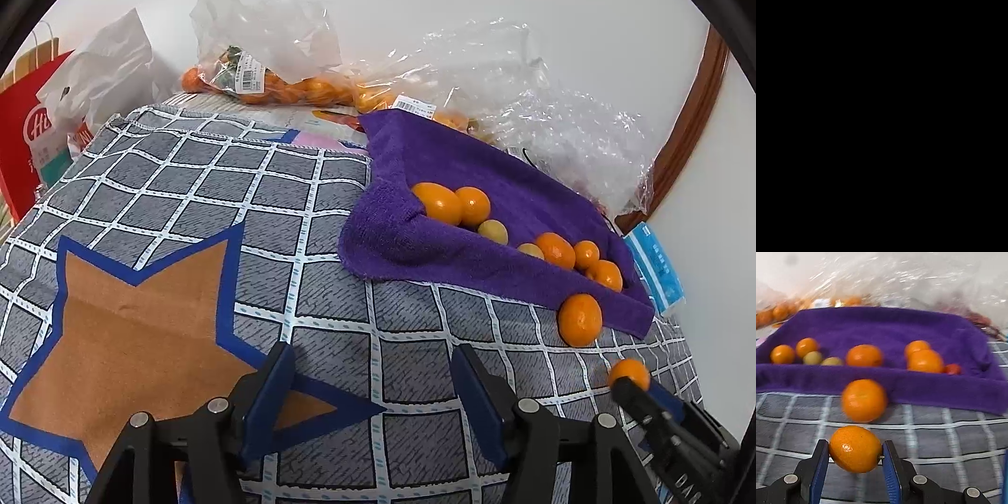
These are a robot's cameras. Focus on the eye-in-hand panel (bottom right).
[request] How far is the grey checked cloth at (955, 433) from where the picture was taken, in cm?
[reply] Its depth is about 15.4 centimetres.
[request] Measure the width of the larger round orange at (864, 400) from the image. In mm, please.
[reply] Best guess: 43 millimetres.
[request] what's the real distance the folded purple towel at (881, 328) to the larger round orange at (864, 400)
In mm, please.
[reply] Looks like 204 millimetres.
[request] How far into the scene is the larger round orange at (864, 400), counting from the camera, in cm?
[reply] The depth is 15.6 centimetres.
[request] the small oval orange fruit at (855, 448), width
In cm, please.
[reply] My estimate is 3.3 centimetres.
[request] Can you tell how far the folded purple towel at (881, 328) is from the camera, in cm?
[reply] Estimated at 30.9 centimetres.
